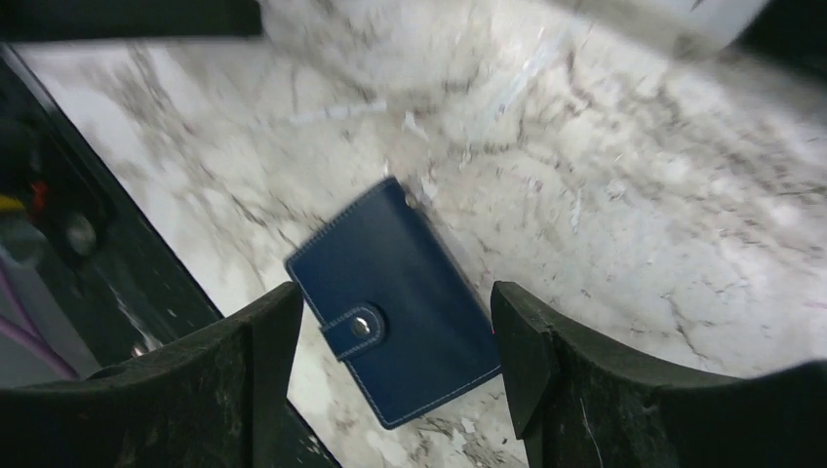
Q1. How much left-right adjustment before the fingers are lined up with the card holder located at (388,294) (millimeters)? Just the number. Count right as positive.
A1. -6

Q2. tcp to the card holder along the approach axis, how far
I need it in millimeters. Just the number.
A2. 26

